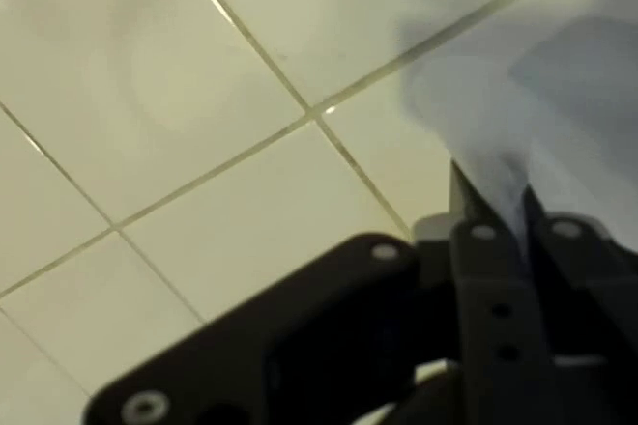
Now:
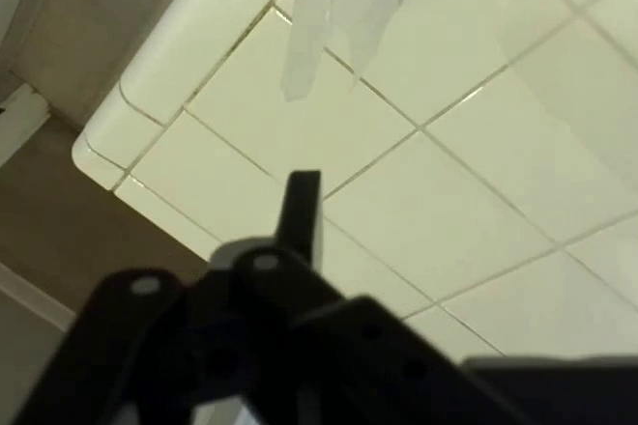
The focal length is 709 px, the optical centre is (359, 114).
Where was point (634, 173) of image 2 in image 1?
hidden
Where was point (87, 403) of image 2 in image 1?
on the gripper
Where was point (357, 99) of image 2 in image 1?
[33, 171]
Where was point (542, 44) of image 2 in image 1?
[261, 150]
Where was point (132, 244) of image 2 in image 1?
out of view
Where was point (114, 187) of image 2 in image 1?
out of view
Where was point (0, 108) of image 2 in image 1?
out of view
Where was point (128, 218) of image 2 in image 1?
out of view
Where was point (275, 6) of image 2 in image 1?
out of view
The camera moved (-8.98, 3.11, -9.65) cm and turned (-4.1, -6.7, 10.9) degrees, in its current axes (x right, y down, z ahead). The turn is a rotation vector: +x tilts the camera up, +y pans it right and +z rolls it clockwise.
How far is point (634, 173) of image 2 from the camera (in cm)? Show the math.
Same point in image 1: hidden, so can't triangulate
Depth ≈ 36.4 cm
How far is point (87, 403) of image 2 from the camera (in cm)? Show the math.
Same point in image 1: it moves with the camera, so can't triangulate
Depth ≈ 8.7 cm
